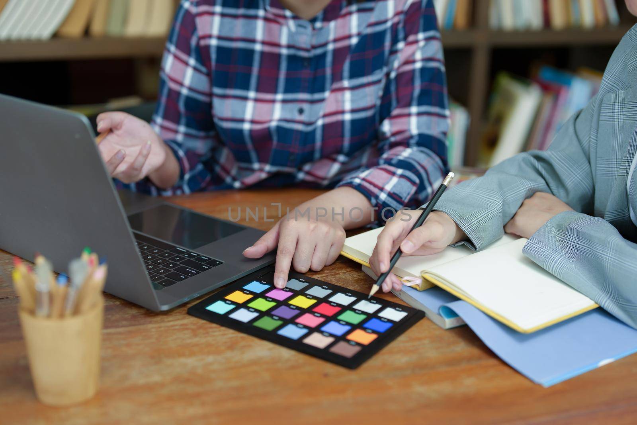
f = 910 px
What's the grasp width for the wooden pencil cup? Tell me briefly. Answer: 0.079m wide.
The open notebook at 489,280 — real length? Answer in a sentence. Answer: I'd say 0.284m.
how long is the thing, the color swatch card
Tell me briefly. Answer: Best guess, 0.238m.
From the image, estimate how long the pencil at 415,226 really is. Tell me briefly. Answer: Approximately 0.182m.
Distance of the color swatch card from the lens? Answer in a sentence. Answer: It's roughly 0.989m from the lens.
